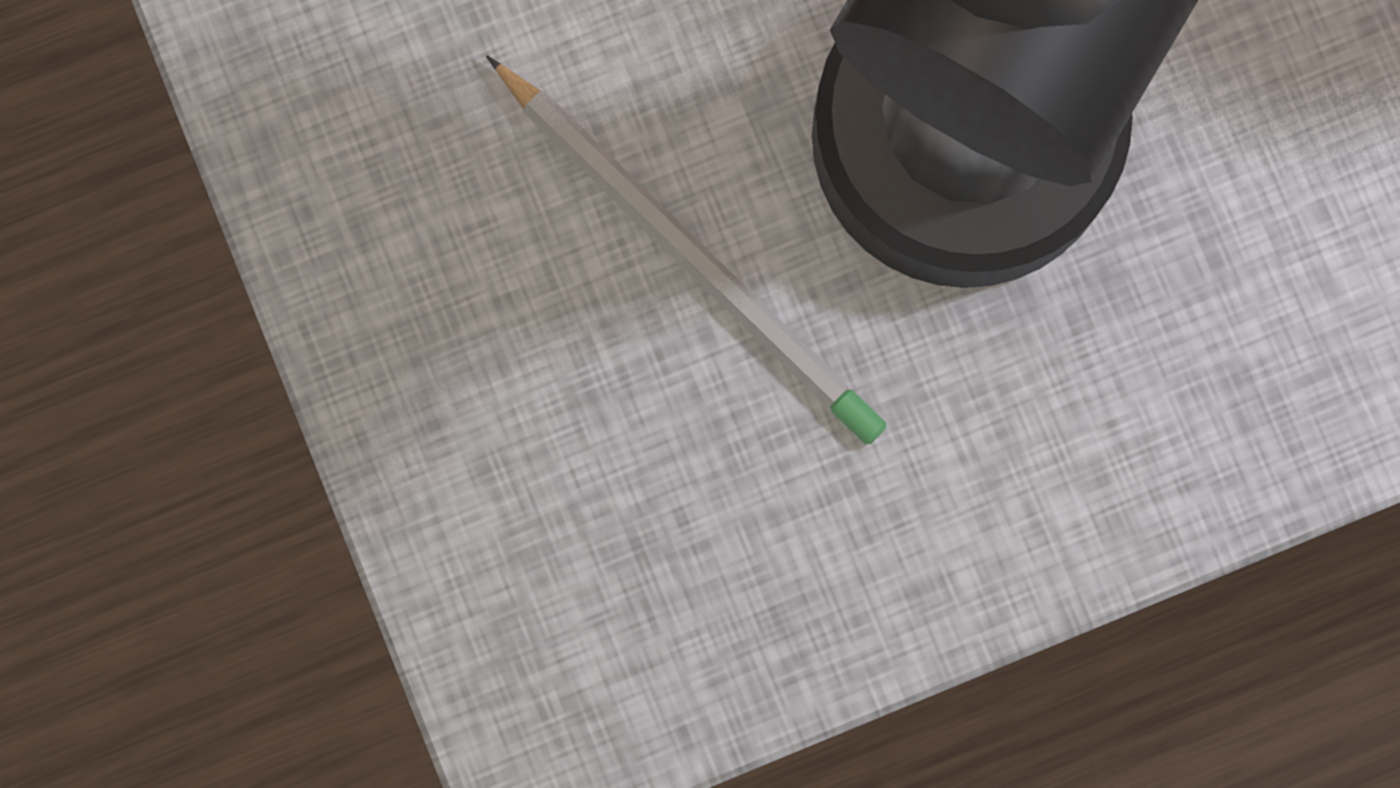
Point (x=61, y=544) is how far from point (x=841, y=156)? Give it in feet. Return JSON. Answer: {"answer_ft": 2.8}
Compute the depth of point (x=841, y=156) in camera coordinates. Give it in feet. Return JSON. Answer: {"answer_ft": 2.4}
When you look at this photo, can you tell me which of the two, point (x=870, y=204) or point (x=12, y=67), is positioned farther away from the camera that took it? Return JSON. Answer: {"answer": "point (x=12, y=67)"}
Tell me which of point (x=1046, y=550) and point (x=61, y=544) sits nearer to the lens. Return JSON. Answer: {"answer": "point (x=1046, y=550)"}
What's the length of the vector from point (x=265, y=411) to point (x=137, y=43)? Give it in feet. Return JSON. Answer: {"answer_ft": 0.7}
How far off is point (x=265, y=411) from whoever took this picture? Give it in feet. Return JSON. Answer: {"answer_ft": 4.9}
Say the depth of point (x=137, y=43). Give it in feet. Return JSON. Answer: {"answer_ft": 4.9}
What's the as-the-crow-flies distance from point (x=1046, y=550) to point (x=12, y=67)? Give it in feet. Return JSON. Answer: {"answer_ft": 3.0}
